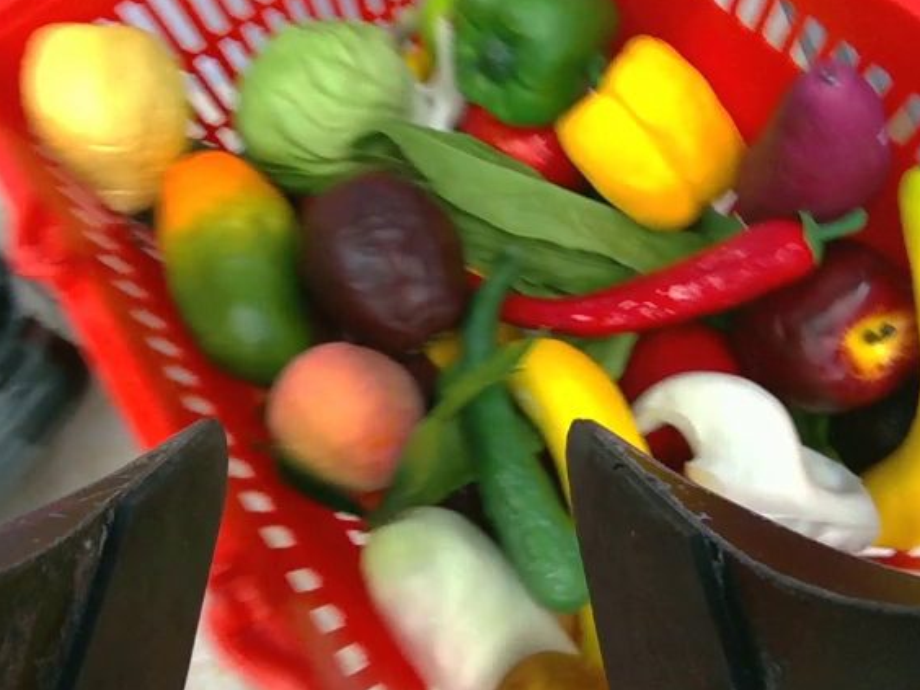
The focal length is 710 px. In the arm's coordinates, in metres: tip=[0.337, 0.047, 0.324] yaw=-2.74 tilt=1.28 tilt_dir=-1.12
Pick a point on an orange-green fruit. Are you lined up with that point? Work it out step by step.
Orange-green fruit: pixel (345, 405)
Spot straight below the gripper: (470, 527)
Gap right in the picture ≈ -0.047 m
Gap up in the picture ≈ 0.046 m
Picture right, in the arm's axes = (cos(yaw), sin(yaw)) = (cos(-2.74), sin(-2.74)) = (-0.920, -0.391)
Picture up, in the arm's axes = (-sin(yaw), cos(yaw)) = (0.391, -0.920)
Move = gap right × picture right + gap up × picture up = -0.047 × (-0.920, -0.391) + 0.046 × (0.391, -0.920) = (0.061, -0.024) m
New position = tip + move = (0.337, 0.047) + (0.061, -0.024) = (0.398, 0.023) m
Length of the move = √(0.061² + (-0.024)²) = 0.066 m
Lined up (within 0.02 m)? 0.066 ≥ 0.02, so no
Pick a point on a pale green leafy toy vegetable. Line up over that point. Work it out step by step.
Pale green leafy toy vegetable: pixel (330, 79)
Spot straight below the gripper: (470, 527)
Gap right in the picture ≈ -0.056 m
Gap up in the picture ≈ 0.204 m
Picture right, in the arm's axes = (cos(yaw), sin(yaw)) = (cos(-2.74), sin(-2.74)) = (-0.920, -0.391)
Picture up, in the arm's axes = (-sin(yaw), cos(yaw)) = (0.391, -0.920)
Move = gap right × picture right + gap up × picture up = -0.056 × (-0.920, -0.391) + 0.204 × (0.391, -0.920) = (0.131, -0.166) m
New position = tip + move = (0.337, 0.047) + (0.131, -0.166) = (0.468, -0.119) m
Length of the move = √(0.131² + (-0.166)²) = 0.211 m
Lined up to begin with (within 0.02 m)? 0.211 ≥ 0.02, so no
